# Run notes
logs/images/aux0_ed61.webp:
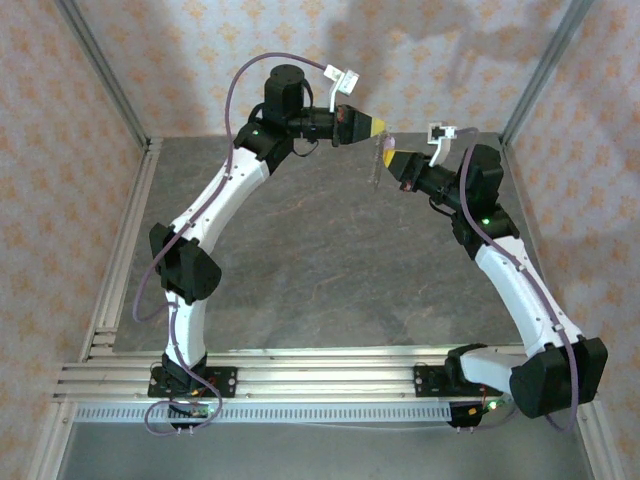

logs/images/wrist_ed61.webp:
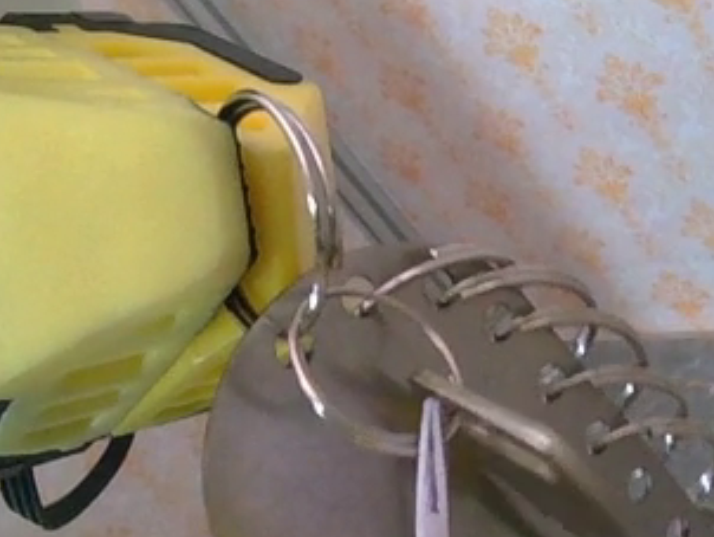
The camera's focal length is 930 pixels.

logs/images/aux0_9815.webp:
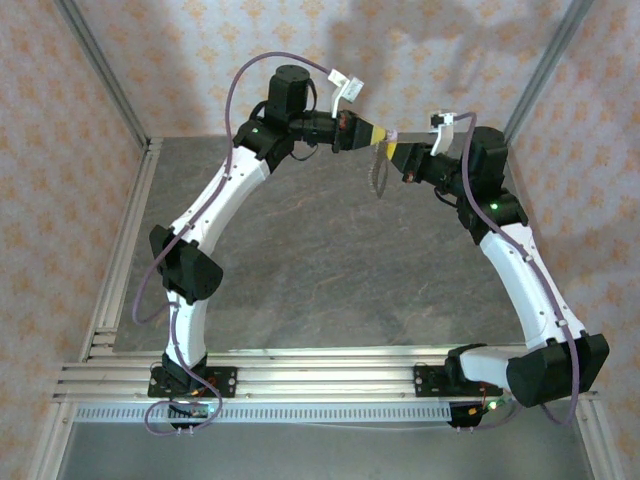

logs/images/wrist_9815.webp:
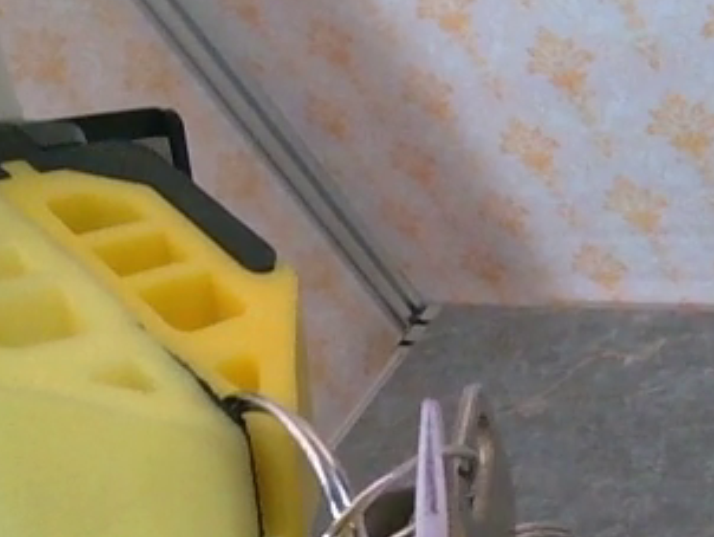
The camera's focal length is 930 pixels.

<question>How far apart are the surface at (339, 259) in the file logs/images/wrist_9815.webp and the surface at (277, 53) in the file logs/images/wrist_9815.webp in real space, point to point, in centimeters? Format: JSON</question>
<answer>{"result_cm": 22.8}</answer>
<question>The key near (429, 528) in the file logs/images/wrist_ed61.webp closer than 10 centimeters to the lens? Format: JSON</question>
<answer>{"result": true}</answer>
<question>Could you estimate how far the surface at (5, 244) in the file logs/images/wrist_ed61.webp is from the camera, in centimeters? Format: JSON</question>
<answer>{"result_cm": 9.3}</answer>
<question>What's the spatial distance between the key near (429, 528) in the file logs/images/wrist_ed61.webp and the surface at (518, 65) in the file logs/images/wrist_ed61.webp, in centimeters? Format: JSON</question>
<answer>{"result_cm": 63.3}</answer>
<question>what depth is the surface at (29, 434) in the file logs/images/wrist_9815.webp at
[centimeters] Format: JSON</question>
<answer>{"result_cm": 9.1}</answer>
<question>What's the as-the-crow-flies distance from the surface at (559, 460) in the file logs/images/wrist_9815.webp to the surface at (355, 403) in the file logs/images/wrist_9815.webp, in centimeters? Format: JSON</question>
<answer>{"result_cm": 34.8}</answer>
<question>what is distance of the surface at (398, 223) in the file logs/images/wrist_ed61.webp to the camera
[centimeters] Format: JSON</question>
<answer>{"result_cm": 93.1}</answer>
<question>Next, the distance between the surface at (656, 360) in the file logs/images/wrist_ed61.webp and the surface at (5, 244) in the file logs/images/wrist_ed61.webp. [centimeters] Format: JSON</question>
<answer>{"result_cm": 71.6}</answer>
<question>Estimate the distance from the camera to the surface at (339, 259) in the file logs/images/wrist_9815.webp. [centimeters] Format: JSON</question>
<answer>{"result_cm": 96.9}</answer>
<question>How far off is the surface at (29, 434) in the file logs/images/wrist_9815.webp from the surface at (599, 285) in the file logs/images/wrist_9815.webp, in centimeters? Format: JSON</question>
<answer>{"result_cm": 72.4}</answer>
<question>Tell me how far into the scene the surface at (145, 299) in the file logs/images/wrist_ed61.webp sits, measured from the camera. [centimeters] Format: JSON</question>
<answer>{"result_cm": 9.3}</answer>
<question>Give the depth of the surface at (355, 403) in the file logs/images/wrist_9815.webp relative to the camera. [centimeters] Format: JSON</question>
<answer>{"result_cm": 97.8}</answer>
